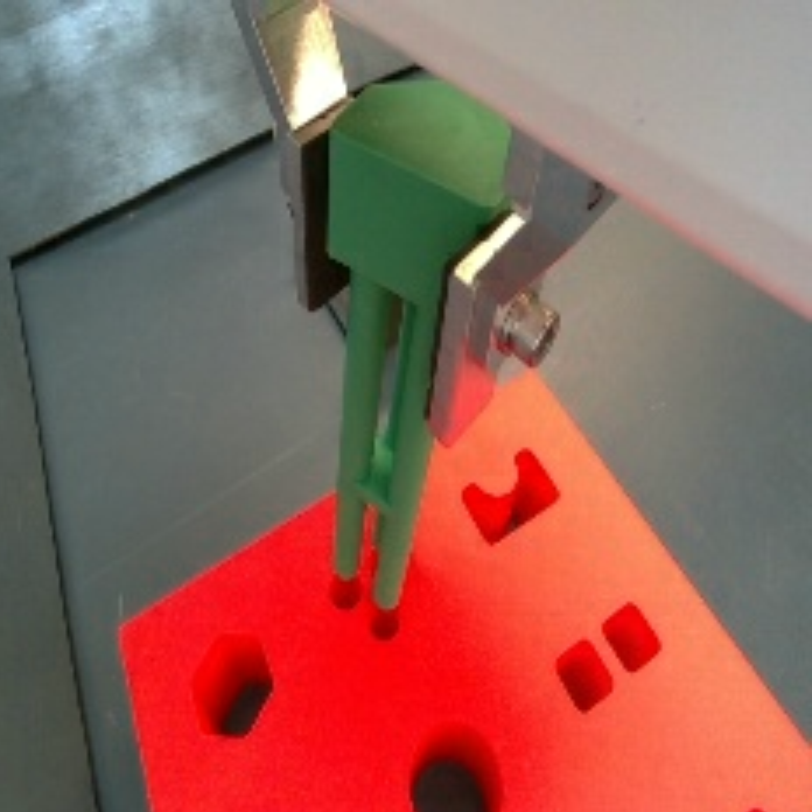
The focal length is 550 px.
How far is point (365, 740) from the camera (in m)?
0.218
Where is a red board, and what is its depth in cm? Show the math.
Position in the image: (547, 645)
Endpoints: (124, 635), (726, 635)
Size in the image = 726 − 124 = 602 px
Actual size ≈ 25.7 cm
Distance = focal length × actual size ÷ size in the image = 550 × 25.7 ÷ 602 = 23.5 cm
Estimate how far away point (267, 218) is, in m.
0.453
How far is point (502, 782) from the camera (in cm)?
20.8
